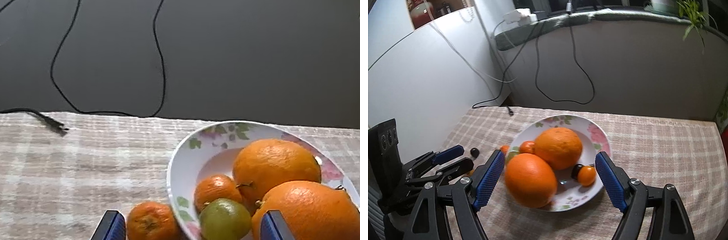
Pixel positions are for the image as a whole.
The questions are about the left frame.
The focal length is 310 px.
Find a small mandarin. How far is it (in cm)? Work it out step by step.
Pixel: (217, 190)
Opposite edges: (194, 197), (235, 187)
Span in pixels = √((235 - 194)² + (197 - 187)²) = 42 px
Physical span ≈ 3.1 cm
Distance = focal length × physical span / span in pixels = 310 × 3.1 / 42 = 22.9 cm
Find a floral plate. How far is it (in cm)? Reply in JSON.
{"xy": [187, 150], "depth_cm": 26.3}
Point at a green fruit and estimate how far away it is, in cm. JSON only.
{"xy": [224, 223], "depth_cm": 18.8}
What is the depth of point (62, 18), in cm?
47.2
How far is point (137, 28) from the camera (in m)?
0.526
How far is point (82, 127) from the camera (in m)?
0.304
